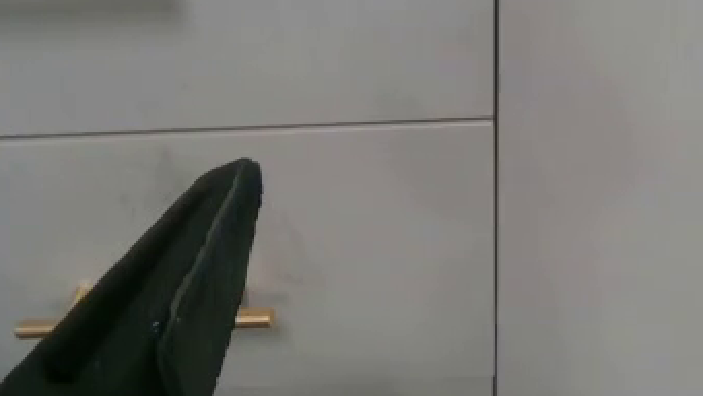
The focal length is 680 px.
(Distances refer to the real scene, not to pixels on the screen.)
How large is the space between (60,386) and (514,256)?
317mm

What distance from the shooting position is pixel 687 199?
33.1 cm

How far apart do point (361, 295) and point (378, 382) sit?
9.8 cm

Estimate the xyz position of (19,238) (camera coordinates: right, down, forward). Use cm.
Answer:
(-18.0, 2.2, 40.7)

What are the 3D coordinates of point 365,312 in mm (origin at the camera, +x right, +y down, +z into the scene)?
(10, 70, 415)

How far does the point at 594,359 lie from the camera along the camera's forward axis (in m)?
0.44

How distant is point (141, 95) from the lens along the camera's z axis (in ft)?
1.12

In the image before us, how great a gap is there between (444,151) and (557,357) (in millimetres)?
197

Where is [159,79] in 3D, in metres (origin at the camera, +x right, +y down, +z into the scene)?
(-0.087, -0.056, 0.334)

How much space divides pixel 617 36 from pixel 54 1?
0.24 meters

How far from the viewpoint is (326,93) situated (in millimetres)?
329

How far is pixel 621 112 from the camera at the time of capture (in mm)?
297

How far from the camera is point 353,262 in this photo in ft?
1.26

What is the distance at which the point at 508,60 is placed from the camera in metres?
0.29

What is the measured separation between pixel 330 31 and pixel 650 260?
22.0cm

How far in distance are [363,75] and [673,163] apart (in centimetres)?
15.9

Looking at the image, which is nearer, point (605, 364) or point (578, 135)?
point (578, 135)

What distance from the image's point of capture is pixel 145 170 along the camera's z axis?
14.60 inches

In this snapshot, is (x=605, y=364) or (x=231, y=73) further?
(x=605, y=364)

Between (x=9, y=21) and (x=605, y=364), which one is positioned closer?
(x=9, y=21)

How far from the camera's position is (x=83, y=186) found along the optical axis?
15.00 inches
